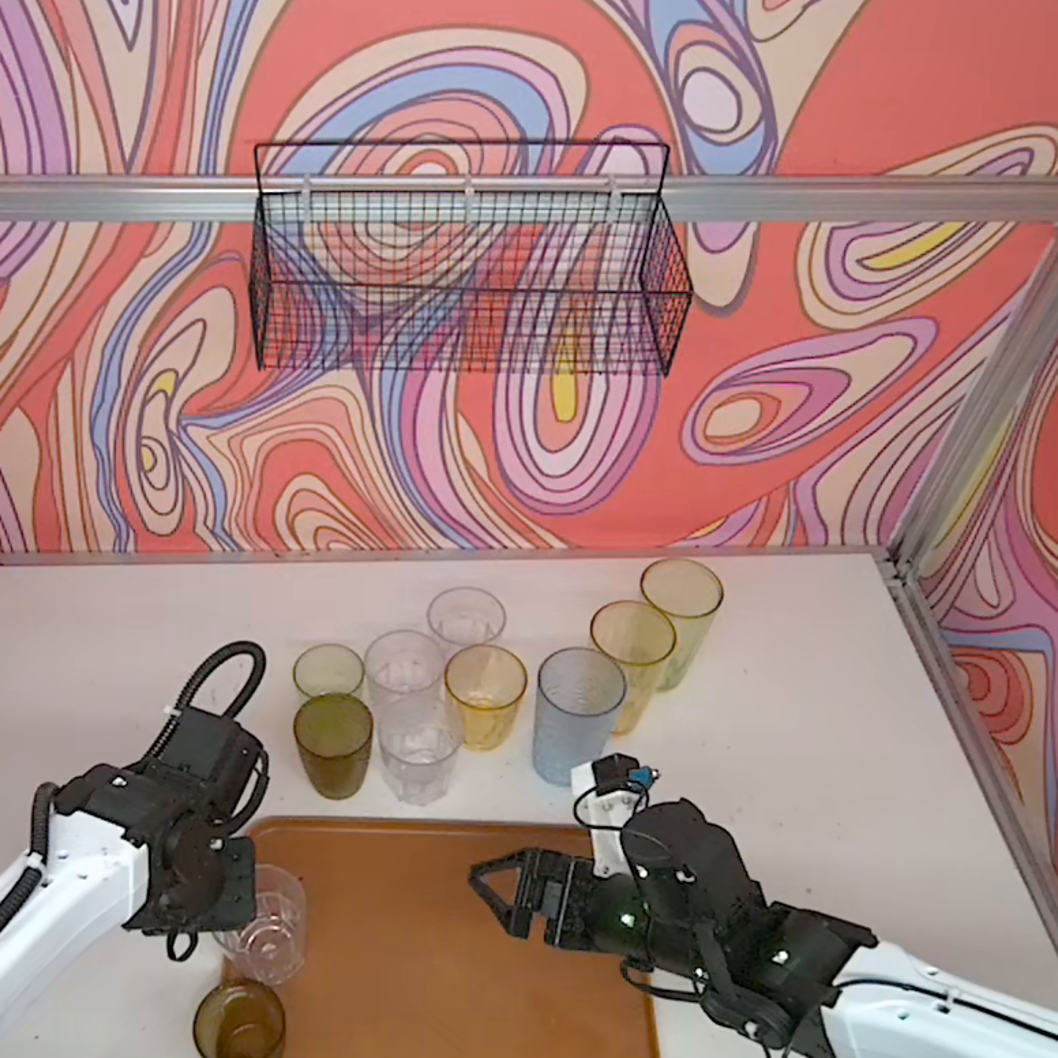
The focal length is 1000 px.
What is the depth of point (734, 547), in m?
1.271
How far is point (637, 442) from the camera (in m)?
1.157
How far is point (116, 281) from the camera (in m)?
0.995
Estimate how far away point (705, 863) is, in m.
0.610
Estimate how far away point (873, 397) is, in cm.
111.1
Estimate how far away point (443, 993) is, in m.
0.891
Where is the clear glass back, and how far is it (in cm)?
(461, 615), 112.5 cm
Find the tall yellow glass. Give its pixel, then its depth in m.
(638, 637), 1.043 m
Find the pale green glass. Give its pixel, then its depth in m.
(319, 670), 1.038 m
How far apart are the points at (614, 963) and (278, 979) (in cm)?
31.8
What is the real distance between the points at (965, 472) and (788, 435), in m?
0.212
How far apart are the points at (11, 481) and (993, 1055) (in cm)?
108.8
